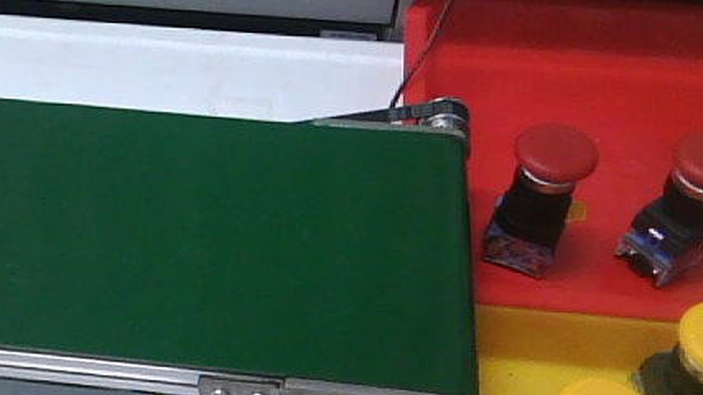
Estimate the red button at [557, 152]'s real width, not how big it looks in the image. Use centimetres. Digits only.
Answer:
3.6
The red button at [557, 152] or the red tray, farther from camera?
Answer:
red tray
